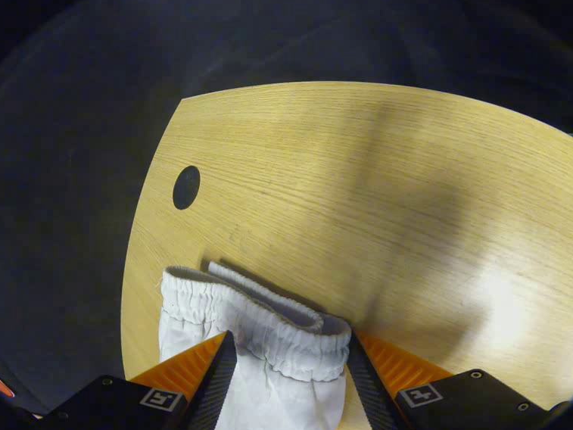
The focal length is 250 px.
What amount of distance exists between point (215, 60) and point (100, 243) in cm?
38.3

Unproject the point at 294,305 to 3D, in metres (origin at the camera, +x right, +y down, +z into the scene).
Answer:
(0.006, 0.070, 0.155)

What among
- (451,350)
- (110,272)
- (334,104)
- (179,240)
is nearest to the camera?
(451,350)

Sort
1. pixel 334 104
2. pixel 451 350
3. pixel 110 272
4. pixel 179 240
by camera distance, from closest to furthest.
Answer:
pixel 451 350, pixel 334 104, pixel 179 240, pixel 110 272

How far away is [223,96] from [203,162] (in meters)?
0.110

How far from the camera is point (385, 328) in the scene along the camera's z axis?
132mm

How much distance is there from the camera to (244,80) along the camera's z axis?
35.4 cm

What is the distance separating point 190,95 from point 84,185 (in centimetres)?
23.1

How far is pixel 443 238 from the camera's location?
127 mm

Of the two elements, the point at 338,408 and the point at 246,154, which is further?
the point at 246,154

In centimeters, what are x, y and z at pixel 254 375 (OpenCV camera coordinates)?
(-2.2, 12.5, 13.3)

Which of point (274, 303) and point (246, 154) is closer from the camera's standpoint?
point (274, 303)

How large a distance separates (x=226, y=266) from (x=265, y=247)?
0.047 metres

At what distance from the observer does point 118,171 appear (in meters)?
0.299

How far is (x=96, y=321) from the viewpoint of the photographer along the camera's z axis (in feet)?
0.989

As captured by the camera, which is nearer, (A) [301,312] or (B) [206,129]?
(A) [301,312]

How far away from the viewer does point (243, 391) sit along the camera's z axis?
0.133 m

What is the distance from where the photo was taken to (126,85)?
0.247 m

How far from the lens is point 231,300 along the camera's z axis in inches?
6.14

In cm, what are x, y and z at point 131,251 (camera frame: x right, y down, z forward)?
(-25.1, 6.2, 33.0)

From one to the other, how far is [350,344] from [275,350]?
0.156 ft

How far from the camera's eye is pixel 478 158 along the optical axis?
0.121 meters

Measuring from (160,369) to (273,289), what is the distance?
0.111 meters
